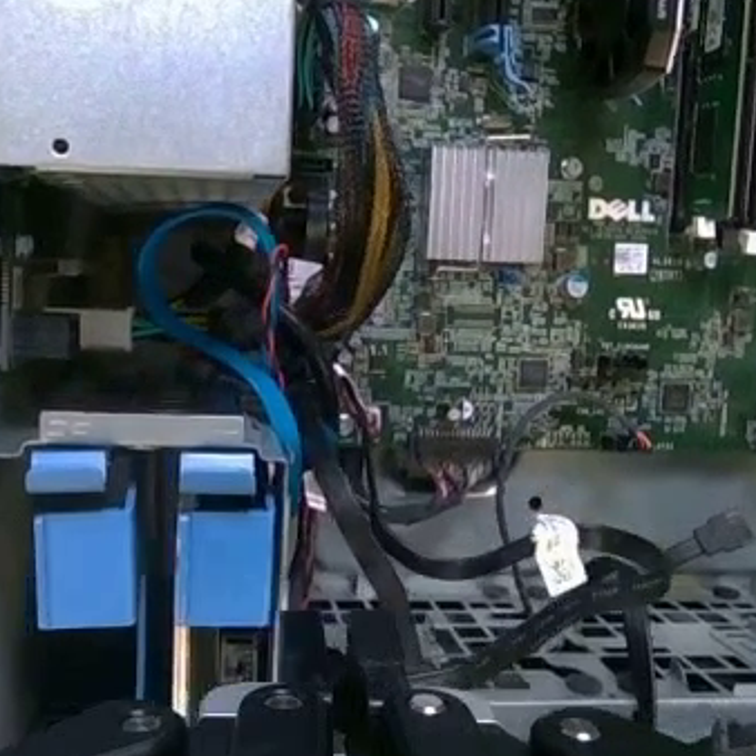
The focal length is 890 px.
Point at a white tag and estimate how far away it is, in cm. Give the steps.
Position in the image: (558, 540)
Endpoints: (550, 515), (566, 591)
Apparent size = sqrt((566 - 550)**2 + (591 - 515)**2) = 78 px
True size ~ 2.0 cm
Depth = focal length * true size / apparent size = 890 * 2.0 / 78 = 22.8 cm
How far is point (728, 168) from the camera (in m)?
0.300
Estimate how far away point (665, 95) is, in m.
0.325
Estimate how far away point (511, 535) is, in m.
0.353
